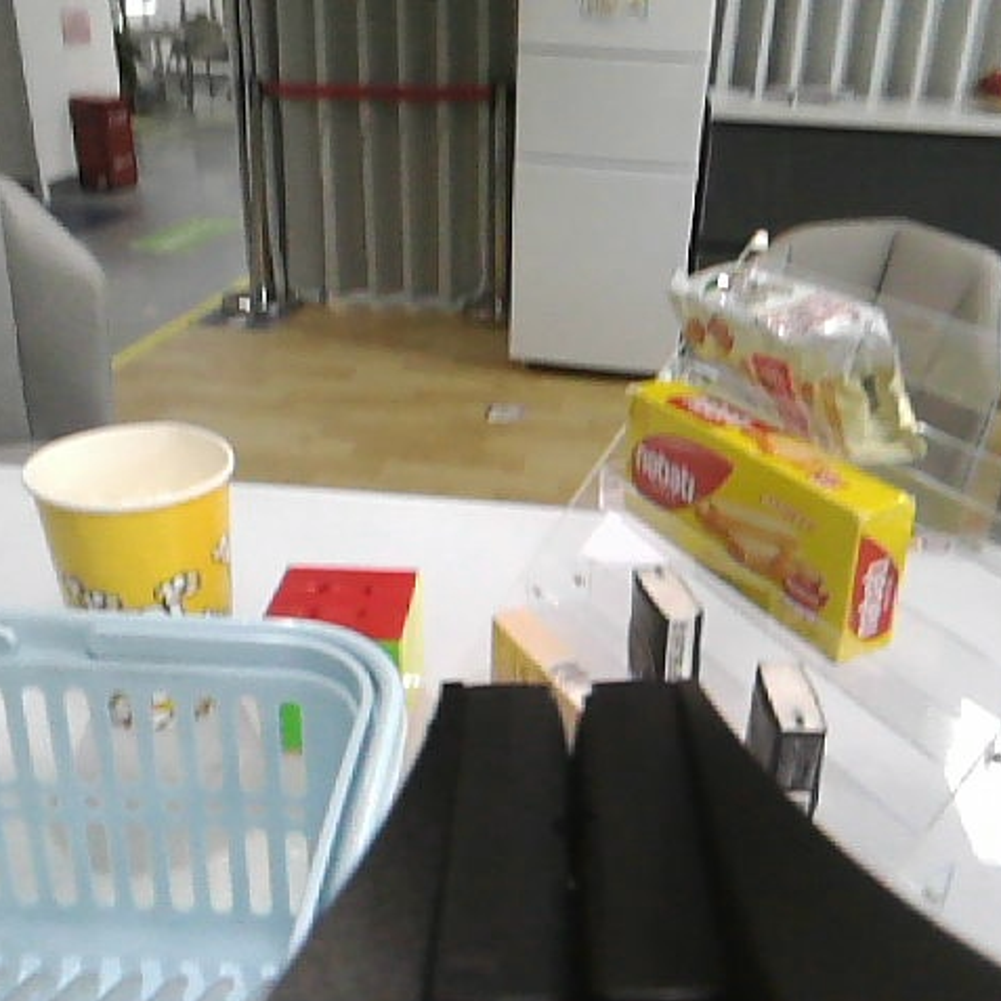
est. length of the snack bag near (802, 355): 14.3cm
